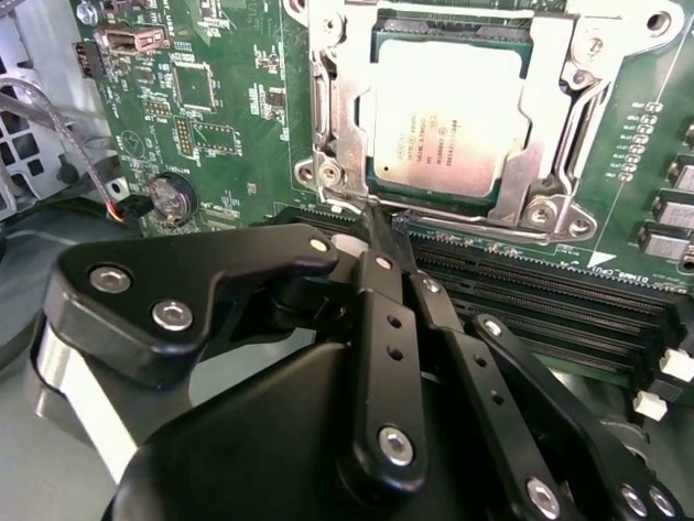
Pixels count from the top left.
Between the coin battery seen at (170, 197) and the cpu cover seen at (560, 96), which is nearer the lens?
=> It looks like the cpu cover is nearer.
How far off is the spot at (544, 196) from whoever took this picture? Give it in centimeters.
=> 12.8 centimeters.
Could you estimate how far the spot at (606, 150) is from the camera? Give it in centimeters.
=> About 11.9 centimeters.
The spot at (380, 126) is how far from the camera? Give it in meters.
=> 0.133 meters, roughly.
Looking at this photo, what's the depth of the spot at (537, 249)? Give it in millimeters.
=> Depth: 144 millimeters.
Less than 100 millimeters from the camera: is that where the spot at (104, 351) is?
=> Yes.
